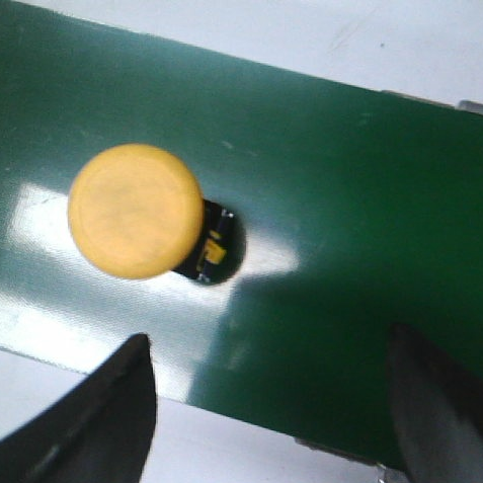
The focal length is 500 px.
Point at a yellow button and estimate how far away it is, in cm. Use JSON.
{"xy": [137, 197], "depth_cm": 12.9}
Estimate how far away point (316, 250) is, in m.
0.21
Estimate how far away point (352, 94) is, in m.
0.22
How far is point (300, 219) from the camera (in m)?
0.21
